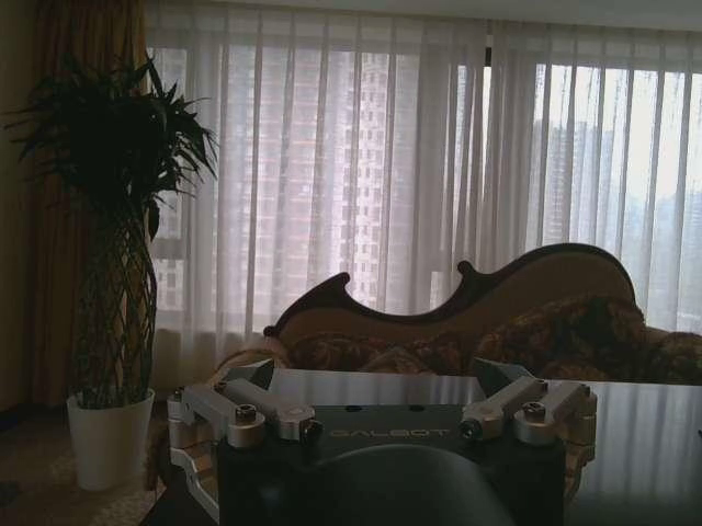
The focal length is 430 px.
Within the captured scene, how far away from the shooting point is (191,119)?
1.762m

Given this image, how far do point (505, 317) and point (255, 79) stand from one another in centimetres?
185.8

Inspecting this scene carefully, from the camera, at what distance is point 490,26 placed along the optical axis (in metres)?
2.503

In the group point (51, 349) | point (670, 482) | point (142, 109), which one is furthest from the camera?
point (51, 349)

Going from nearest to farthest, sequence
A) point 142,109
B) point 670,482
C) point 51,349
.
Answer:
point 670,482 < point 142,109 < point 51,349

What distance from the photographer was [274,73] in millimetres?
2450

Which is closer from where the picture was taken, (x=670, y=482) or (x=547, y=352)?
(x=670, y=482)

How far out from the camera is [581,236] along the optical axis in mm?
2571

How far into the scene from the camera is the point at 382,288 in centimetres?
252.7

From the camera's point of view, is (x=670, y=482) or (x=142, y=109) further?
(x=142, y=109)

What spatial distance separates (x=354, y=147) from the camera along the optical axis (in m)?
2.485

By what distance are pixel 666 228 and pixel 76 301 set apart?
339.3cm

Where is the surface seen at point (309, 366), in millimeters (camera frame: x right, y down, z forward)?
(-159, 367, 1632)

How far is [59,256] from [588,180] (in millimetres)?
3009

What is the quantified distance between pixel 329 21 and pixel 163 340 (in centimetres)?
207.7

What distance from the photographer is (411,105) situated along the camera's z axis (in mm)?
2487

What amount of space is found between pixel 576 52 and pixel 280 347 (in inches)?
94.74

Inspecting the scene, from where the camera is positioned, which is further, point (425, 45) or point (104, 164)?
point (425, 45)

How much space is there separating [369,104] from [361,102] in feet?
0.150

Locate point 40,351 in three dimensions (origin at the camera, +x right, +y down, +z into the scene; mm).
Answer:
(-1671, 440, 2301)

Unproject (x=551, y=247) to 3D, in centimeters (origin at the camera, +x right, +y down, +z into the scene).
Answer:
(89.6, -10.0, 193.9)

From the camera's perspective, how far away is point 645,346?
1658 millimetres

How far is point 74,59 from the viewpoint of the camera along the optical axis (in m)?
1.674
